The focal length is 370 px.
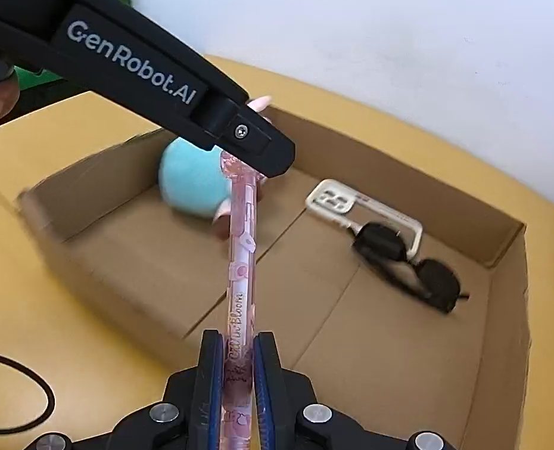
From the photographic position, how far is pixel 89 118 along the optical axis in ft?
1.874

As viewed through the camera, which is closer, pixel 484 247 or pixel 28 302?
pixel 28 302

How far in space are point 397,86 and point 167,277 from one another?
2.428ft

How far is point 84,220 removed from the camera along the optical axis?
1.132ft

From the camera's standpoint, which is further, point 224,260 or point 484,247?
point 484,247

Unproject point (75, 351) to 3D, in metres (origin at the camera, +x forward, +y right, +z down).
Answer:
(0.252, -0.162, 0.103)

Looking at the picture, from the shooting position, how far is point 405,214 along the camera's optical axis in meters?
0.468

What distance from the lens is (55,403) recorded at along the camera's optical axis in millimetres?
213

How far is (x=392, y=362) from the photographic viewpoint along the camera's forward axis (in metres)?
0.301

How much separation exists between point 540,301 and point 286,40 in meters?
0.835

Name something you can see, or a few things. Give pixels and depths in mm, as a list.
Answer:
- cardboard box [500, 340]: 298 mm

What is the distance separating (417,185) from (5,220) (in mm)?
507

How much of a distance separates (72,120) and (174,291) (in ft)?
1.441

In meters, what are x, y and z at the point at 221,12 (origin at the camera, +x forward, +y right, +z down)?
(0.929, -0.143, -0.622)

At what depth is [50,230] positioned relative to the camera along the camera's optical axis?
0.240m

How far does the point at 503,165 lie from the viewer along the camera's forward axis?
2.502ft

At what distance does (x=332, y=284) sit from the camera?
14.21 inches

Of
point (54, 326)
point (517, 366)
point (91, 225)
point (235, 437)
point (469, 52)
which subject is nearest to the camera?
point (235, 437)
